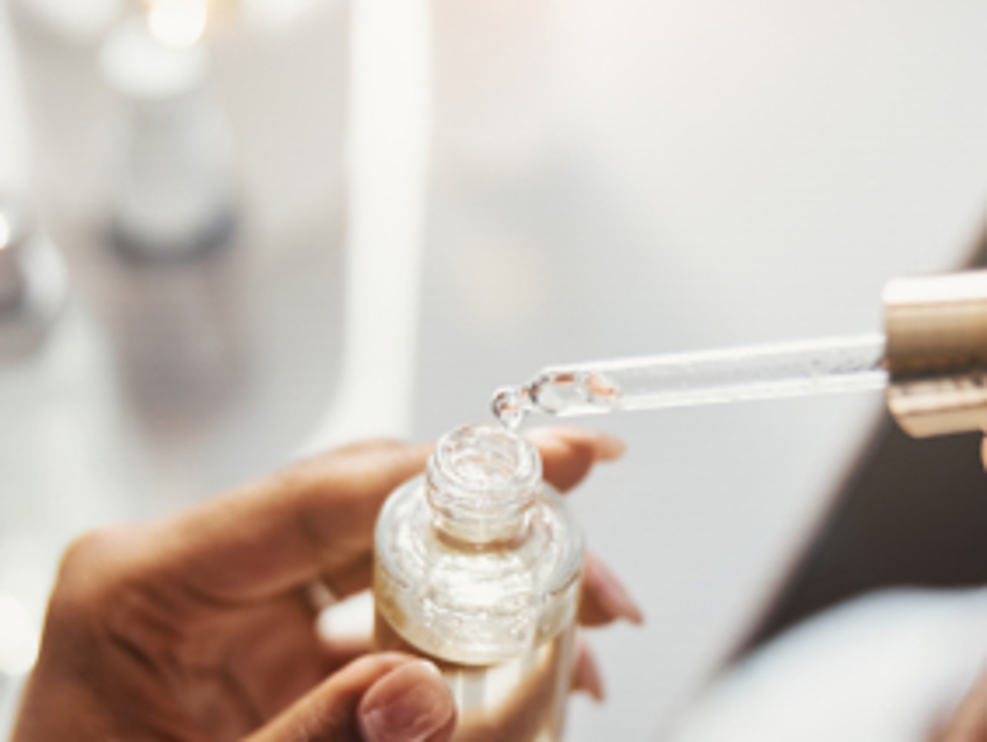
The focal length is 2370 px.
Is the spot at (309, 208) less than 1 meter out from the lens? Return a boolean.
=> true
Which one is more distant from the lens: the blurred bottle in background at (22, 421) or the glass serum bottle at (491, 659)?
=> the blurred bottle in background
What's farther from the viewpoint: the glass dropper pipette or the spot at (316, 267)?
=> the spot at (316, 267)
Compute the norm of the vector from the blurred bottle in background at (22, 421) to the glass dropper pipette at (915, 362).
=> 0.239 meters
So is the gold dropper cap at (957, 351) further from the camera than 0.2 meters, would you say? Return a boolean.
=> true
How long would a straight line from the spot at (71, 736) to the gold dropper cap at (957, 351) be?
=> 0.165 meters
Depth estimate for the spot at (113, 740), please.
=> 0.405 meters
